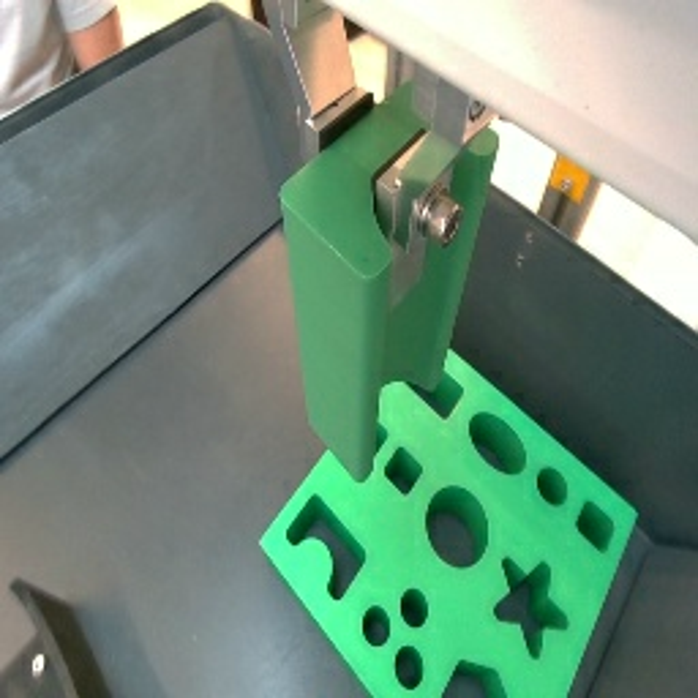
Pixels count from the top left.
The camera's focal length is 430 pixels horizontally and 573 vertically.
- Of the two, the surface at column 661, row 448 and the surface at column 478, row 293, which one is farther back? Return JSON.
- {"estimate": "surface at column 478, row 293"}
- Quick one: depth of the surface at column 31, row 222, in cm? No need to be exact. Return JSON.
- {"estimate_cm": 42}
- Is the surface at column 124, row 227 at less than 30 centimeters from the camera? Return JSON.
- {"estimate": false}
